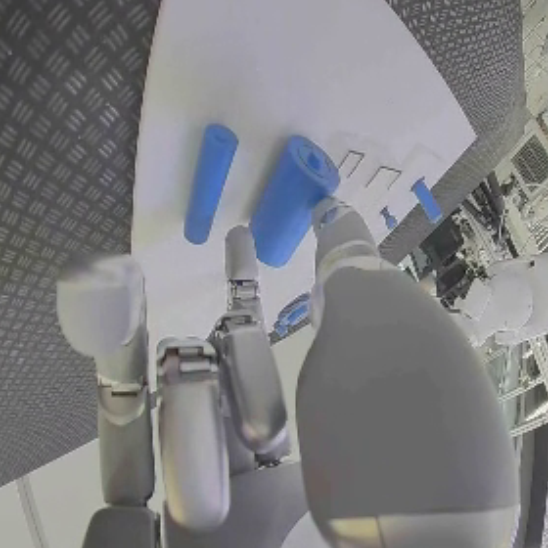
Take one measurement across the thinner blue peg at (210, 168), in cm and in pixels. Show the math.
True size: about 4.8 cm
Edges: (188, 240), (224, 126)
Size in the image = sqrt((224 - 188)^2 + (240 - 126)^2) = 120 px
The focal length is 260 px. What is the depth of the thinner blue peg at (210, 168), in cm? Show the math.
Depth = focal length * true size / size in the image = 260 * 4.8 / 120 = 10.4 cm
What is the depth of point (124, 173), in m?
0.090
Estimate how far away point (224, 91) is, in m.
0.087
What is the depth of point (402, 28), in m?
0.101
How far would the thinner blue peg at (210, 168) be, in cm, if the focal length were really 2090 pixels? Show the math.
Depth = focal length * true size / size in the image = 2090 * 4.8 / 120 = 83.6 cm
